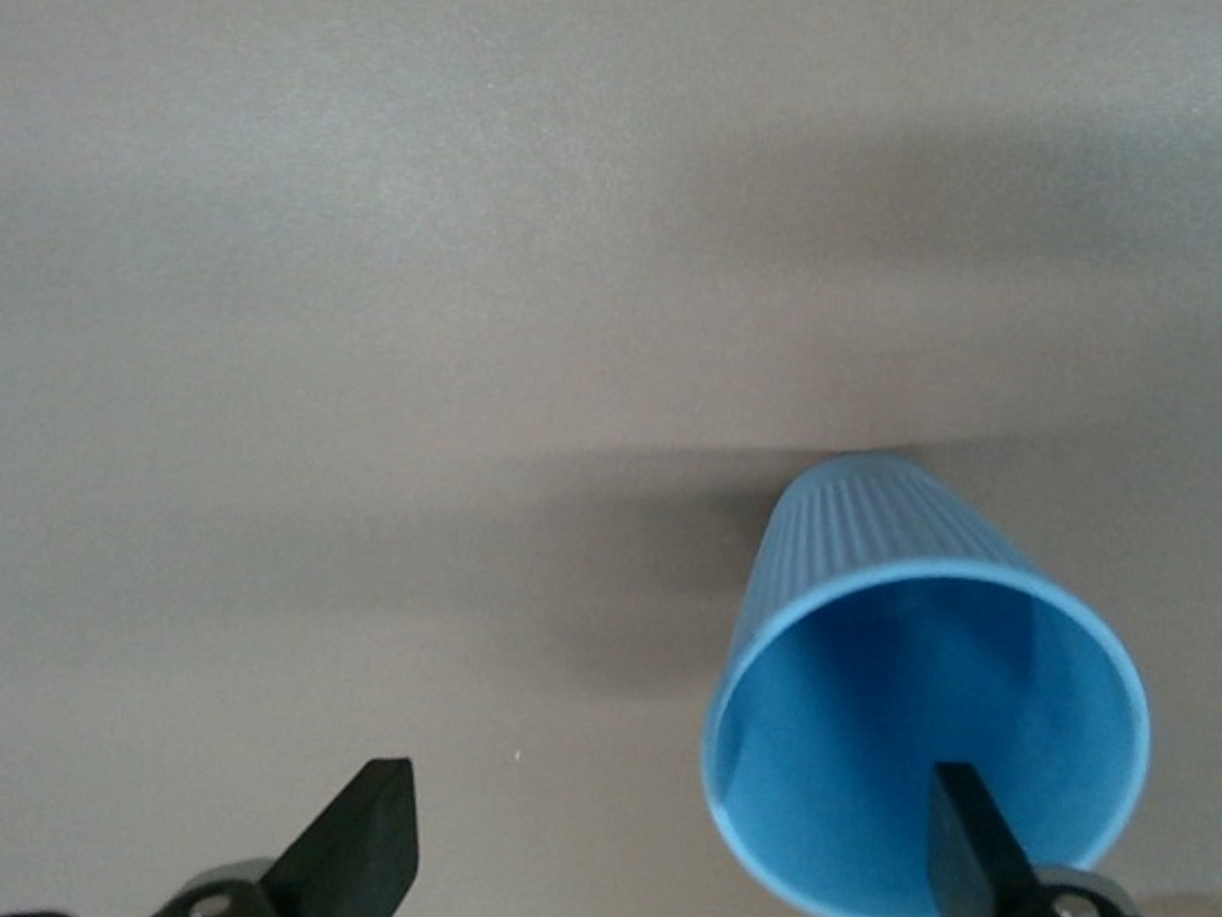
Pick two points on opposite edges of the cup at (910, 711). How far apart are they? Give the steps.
Actual size ≈ 7.8 cm
Edges: (763, 885), (1032, 568)
Size in pixels = √((1032 - 763)² + (885 - 568)²) = 416 px
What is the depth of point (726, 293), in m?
0.24
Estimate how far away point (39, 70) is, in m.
0.22
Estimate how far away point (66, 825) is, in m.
0.30
